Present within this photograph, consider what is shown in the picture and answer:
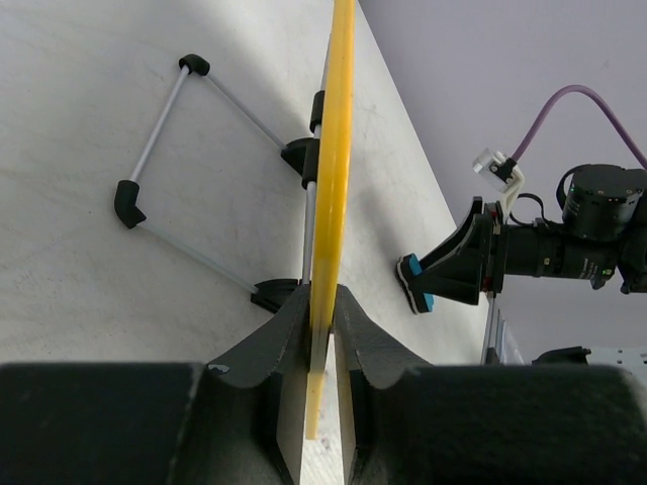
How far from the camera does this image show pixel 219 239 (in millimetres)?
265

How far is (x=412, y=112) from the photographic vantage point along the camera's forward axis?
84.2cm

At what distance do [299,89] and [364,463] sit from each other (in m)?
0.42

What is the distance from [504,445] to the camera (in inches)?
1.15

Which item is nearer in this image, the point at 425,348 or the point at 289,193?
the point at 289,193

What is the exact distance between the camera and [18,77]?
0.19 meters

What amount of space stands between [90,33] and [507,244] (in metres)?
0.39

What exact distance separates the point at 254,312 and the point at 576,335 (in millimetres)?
848

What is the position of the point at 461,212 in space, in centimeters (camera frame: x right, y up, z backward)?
(29.7, 7.9, -86.7)

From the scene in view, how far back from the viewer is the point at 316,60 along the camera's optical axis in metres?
0.50

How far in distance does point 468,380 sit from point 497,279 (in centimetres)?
43.1

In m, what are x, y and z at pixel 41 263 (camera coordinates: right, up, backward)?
(-0.125, -0.006, -0.173)

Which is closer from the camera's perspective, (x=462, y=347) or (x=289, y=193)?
(x=289, y=193)

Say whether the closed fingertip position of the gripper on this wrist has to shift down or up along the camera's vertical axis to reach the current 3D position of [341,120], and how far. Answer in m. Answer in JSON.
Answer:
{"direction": "up", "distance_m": 0.044}

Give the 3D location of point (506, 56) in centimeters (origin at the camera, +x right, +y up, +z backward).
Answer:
(34.2, 36.4, -74.2)

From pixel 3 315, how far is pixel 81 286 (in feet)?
0.10

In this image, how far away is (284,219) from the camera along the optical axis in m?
0.33

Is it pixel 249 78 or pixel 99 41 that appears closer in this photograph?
pixel 99 41

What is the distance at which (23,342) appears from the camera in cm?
15.8

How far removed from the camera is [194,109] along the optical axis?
0.933 ft

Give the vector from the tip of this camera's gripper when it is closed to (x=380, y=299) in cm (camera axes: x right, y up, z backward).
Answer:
(6.1, -3.7, -27.8)

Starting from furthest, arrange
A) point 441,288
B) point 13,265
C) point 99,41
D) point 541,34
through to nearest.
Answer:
point 541,34, point 441,288, point 99,41, point 13,265

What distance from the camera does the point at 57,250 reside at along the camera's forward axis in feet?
0.59

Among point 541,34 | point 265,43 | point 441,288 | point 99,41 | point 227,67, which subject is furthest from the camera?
point 541,34

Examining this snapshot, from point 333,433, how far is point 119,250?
196mm

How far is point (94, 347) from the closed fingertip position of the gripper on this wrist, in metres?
0.11

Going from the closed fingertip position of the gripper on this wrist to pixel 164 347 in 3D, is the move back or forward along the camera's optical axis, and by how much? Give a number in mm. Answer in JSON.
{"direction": "forward", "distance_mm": 57}
